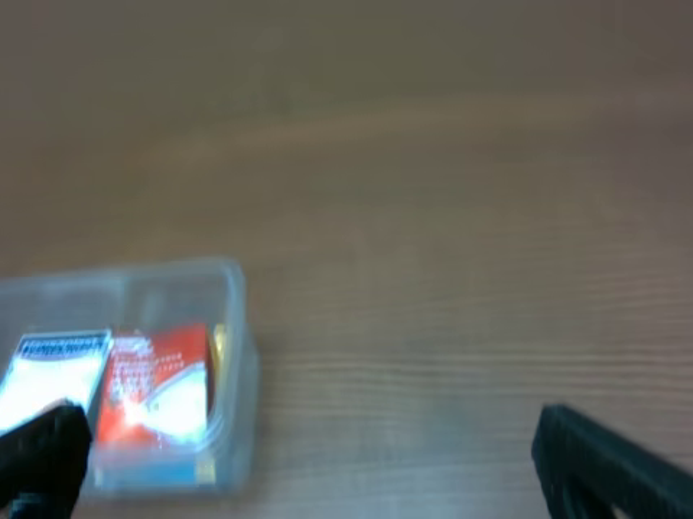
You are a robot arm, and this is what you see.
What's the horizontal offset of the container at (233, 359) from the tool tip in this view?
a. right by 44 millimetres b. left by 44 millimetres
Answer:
b.
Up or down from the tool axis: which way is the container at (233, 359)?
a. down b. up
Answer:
a.
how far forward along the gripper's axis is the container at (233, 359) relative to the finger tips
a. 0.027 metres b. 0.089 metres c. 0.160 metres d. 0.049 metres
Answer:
c.
